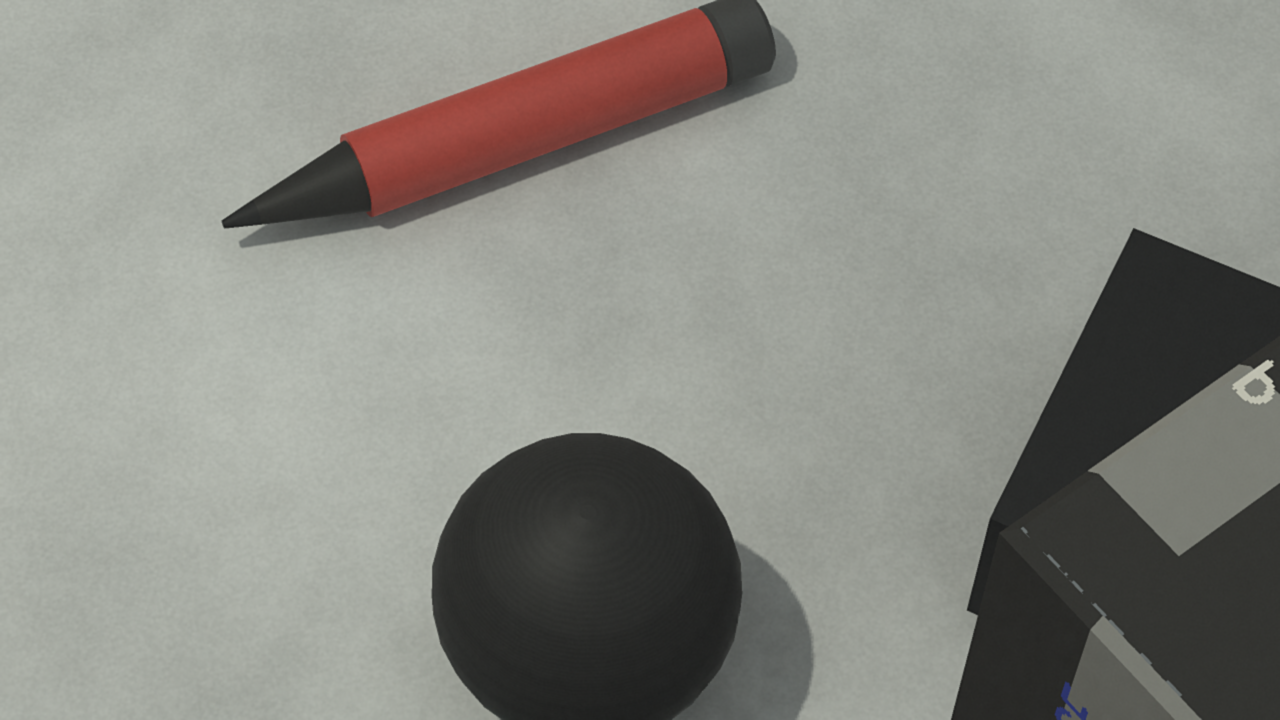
Measure the straight-line distance from the marker at 524,115 to the ball at 586,583. A rough figure will do.
94 mm

Ranking pixel 965,282 and the ball at 586,583 by distance from the camera, which comes out farther?
pixel 965,282

Give me the depth of the marker at 524,115. A rough figure will do.
431 mm

Camera-to-pixel 269,577 range? A rough figure will do.
403 mm

how far pixel 298,183 from pixel 965,282
A rough figure will do.
97 mm

Camera distance of pixel 441,138? A rough figure will do.
428 mm

Could you tell me how far apart pixel 1176,339 and pixel 441,138 really are? A rough figure will do.
109 mm

